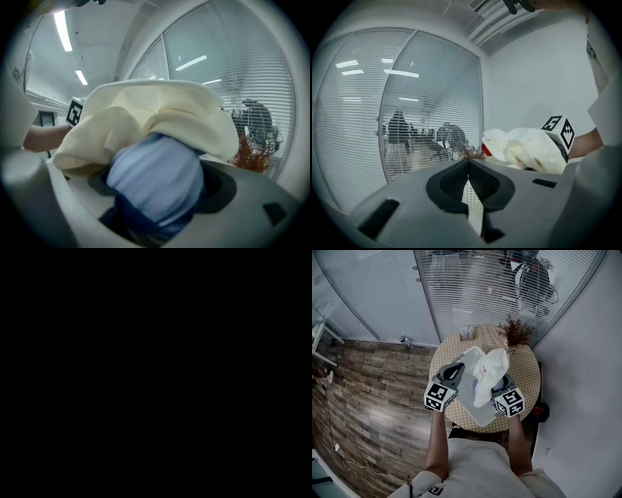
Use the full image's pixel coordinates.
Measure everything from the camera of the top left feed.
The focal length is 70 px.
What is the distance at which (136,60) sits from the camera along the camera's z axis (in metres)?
1.422

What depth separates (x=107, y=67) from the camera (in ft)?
7.377

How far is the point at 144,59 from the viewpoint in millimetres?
1173

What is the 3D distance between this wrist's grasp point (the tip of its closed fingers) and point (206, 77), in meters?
0.716

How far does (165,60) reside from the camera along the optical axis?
76.7cm

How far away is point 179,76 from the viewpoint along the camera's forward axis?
26.93 inches

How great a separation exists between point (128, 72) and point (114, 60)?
103.9cm

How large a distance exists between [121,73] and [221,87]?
3.624 metres

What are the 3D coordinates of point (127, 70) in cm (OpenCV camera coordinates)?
(-93.0, -172.2, 197.0)

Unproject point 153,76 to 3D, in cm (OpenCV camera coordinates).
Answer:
(-4.9, -73.1, 103.8)

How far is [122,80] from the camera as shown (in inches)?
98.14

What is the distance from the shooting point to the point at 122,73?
2.492 m

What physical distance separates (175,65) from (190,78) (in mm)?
274

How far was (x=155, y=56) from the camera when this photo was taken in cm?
90.9

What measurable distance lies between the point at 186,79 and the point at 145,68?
3.144ft

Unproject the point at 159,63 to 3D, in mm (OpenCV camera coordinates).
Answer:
(45, -848, 872)

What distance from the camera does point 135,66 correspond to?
4.914ft

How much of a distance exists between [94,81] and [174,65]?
426.4 cm

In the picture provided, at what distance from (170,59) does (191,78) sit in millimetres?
414
